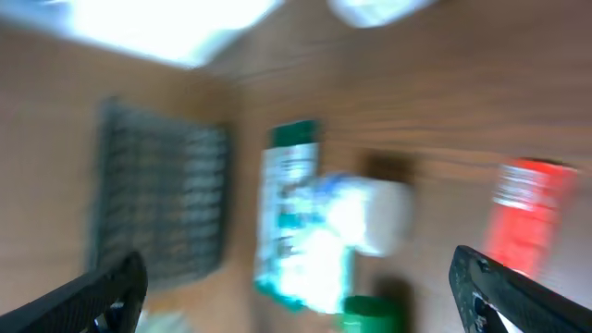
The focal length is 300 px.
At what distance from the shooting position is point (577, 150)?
224mm

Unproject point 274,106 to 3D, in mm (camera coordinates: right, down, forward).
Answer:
(-37, -115, 593)

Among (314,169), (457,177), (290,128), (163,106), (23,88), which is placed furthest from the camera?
(163,106)

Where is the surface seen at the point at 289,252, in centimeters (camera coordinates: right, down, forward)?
(-0.7, 13.9, 47.9)

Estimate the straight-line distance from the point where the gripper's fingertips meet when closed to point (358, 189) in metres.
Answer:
0.226

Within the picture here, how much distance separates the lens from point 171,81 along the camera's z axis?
3.201ft

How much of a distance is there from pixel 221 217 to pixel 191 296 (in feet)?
1.240

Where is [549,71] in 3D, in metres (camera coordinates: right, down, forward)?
(0.208, -0.076, 0.241)

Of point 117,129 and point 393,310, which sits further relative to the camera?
point 117,129

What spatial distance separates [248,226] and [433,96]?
17.73 inches

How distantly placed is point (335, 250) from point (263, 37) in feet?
1.610

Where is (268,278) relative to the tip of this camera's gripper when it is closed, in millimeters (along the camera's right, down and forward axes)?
(-43, 165, 432)

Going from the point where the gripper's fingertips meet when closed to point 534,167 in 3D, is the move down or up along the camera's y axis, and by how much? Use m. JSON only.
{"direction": "up", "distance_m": 0.033}

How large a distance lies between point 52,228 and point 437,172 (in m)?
0.955

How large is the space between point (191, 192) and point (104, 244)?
0.178 meters

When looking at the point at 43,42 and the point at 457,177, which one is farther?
the point at 43,42

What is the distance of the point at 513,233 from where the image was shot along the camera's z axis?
0.805 ft

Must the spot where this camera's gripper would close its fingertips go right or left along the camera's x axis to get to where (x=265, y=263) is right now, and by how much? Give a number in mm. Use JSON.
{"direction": "left", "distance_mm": 52}

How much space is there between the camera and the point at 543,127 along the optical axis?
0.241 meters

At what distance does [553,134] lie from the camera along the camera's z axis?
0.773ft

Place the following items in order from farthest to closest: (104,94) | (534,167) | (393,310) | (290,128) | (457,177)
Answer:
(104,94)
(290,128)
(393,310)
(457,177)
(534,167)

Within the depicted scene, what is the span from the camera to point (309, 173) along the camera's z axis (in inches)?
18.33

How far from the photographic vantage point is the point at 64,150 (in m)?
0.815

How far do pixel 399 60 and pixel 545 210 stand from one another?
21.8cm

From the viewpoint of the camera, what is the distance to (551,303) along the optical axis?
0.199ft

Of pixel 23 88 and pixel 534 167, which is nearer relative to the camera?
pixel 534 167

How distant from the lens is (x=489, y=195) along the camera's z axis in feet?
0.883
